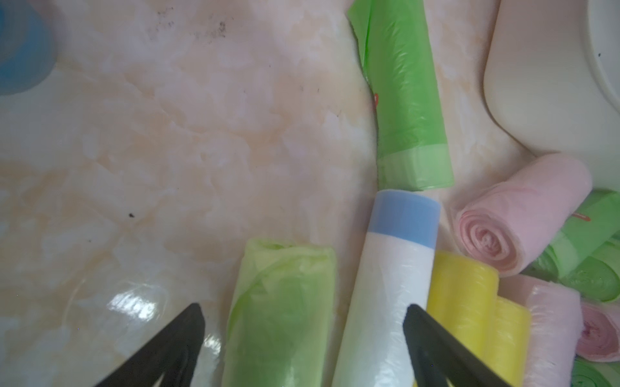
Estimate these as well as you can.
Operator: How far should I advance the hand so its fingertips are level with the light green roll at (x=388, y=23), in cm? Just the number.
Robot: 12.0
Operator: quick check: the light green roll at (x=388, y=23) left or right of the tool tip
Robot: right
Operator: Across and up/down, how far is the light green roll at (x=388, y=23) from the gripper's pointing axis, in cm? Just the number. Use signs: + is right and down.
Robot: 5.9, -11.8
